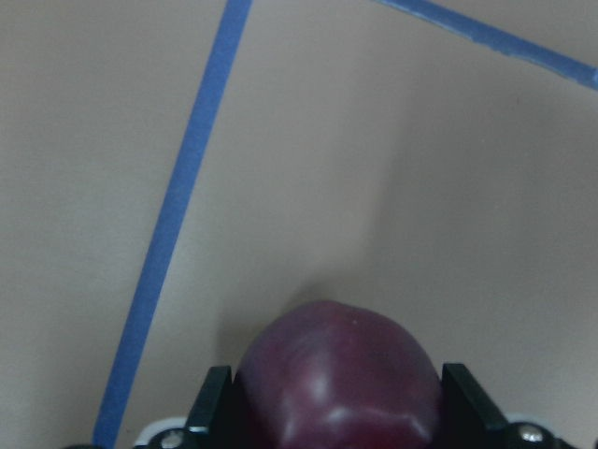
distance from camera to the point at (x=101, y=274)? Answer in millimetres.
180
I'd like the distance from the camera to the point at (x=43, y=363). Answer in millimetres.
178
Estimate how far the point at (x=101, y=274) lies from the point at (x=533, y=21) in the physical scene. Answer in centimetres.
22.5
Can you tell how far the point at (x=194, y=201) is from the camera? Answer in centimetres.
18.4
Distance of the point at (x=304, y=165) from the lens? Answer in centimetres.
18.9
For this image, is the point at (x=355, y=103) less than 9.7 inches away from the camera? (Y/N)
Y
